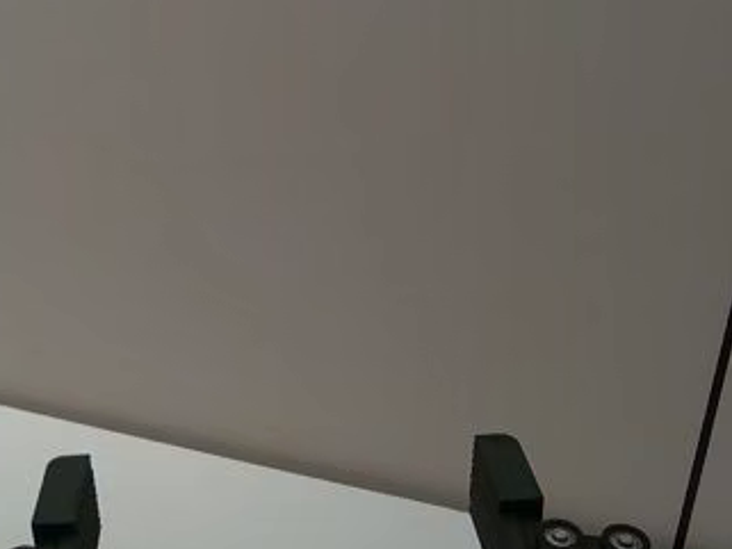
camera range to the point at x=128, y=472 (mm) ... 469
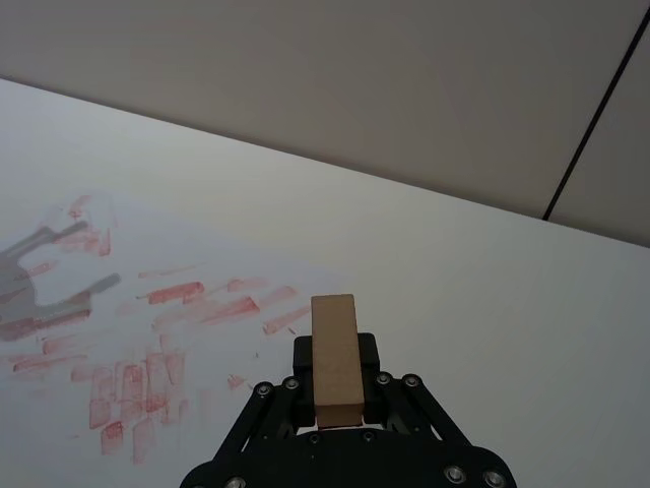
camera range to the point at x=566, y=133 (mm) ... 312
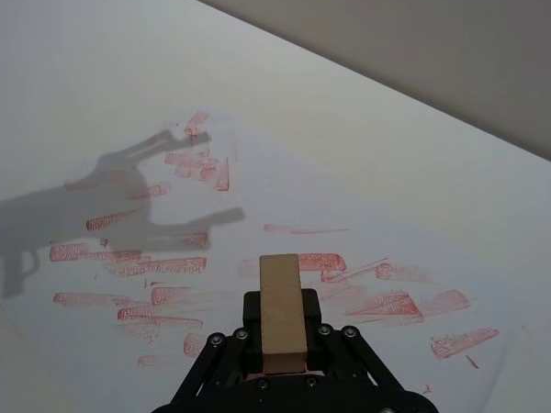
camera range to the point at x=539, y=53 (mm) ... 273
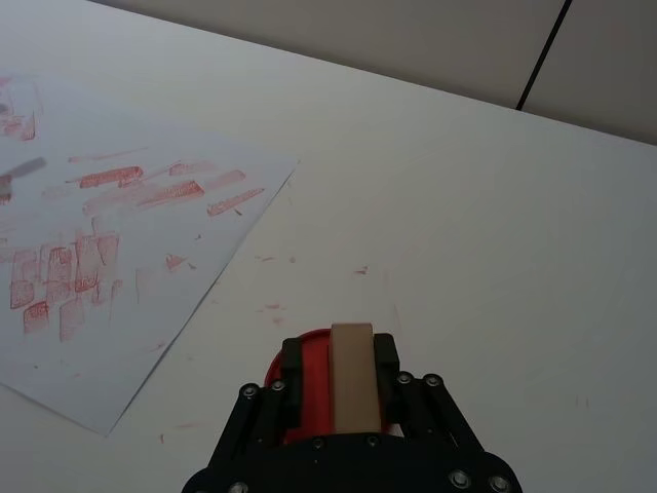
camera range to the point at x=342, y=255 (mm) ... 262
